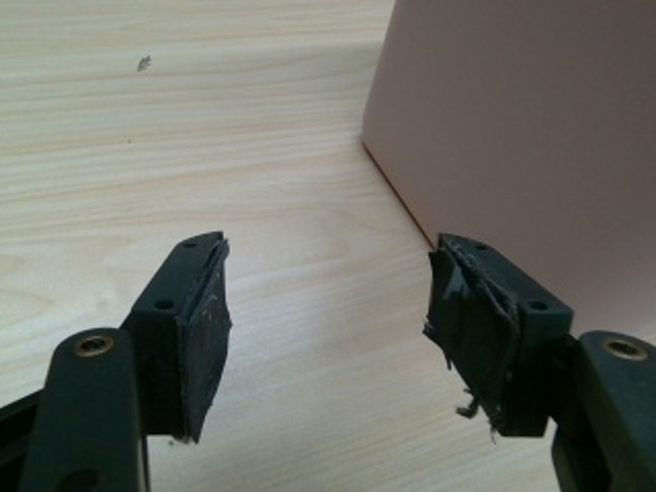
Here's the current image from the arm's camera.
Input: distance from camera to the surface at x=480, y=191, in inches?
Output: 6.6 in
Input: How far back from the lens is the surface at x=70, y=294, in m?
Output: 0.155 m
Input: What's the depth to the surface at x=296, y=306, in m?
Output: 0.170 m
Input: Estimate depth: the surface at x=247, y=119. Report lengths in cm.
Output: 23.0 cm
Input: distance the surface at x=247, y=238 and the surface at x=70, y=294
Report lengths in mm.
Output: 70 mm
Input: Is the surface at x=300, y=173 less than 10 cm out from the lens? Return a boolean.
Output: False
